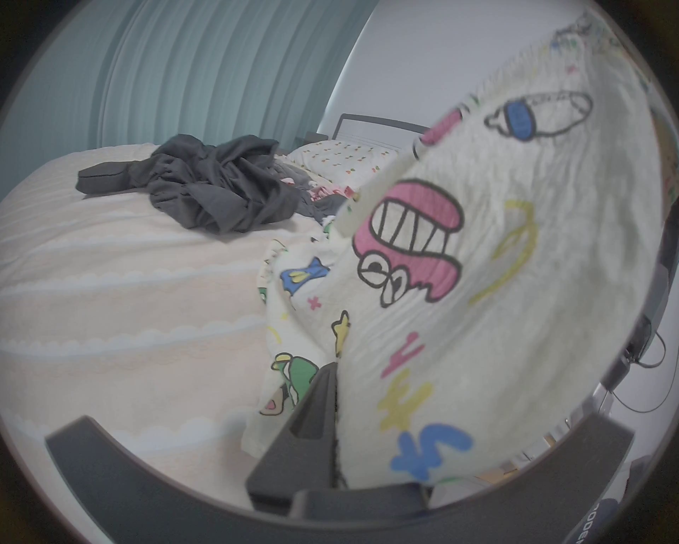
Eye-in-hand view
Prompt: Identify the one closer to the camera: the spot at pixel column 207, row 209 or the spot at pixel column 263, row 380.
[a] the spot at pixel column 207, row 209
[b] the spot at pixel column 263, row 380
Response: [b]

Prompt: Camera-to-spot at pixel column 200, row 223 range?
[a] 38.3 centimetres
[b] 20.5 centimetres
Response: [b]

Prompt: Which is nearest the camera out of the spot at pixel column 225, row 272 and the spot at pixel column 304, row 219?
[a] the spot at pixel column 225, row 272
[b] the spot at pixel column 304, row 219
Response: [a]

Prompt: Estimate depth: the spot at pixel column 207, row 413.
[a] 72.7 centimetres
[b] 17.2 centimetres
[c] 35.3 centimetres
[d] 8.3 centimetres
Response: [d]

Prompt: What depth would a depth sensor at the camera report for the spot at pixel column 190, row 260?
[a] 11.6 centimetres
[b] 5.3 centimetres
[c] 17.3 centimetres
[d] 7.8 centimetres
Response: [c]

